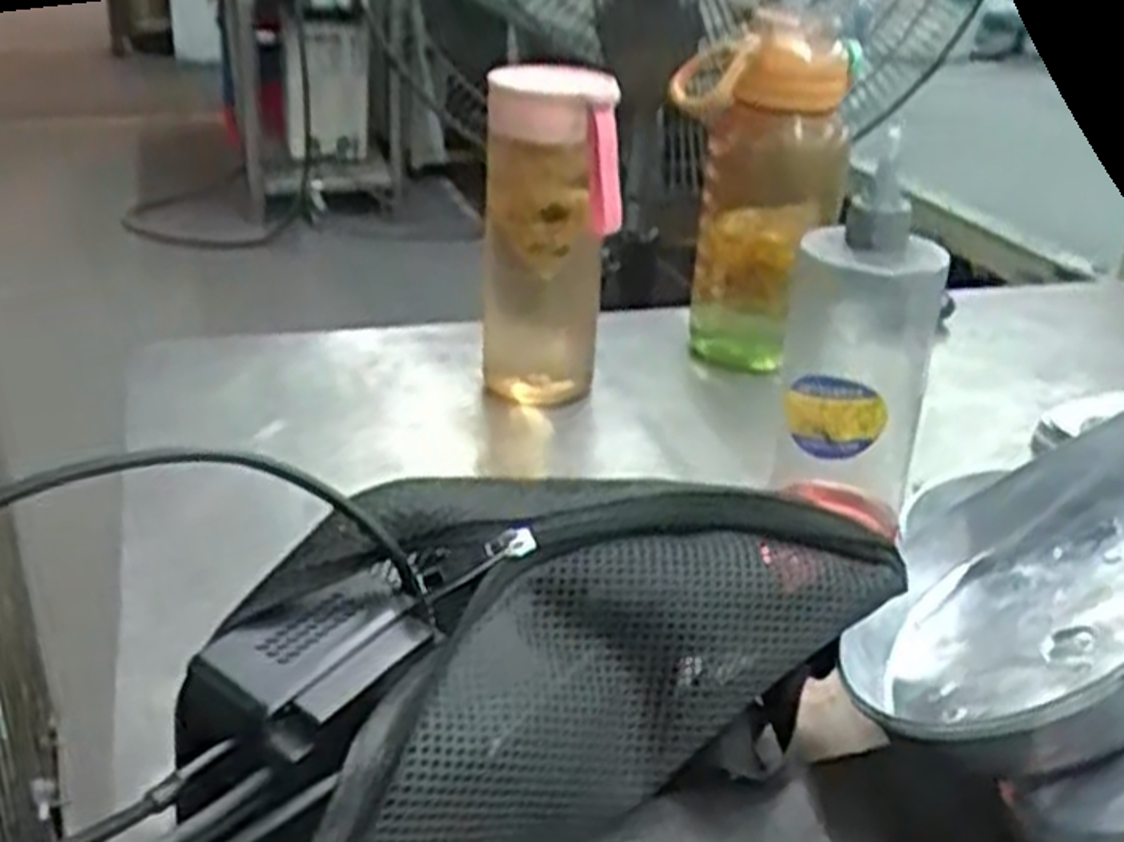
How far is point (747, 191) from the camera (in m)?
0.728
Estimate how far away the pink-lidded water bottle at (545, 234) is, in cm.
70.2
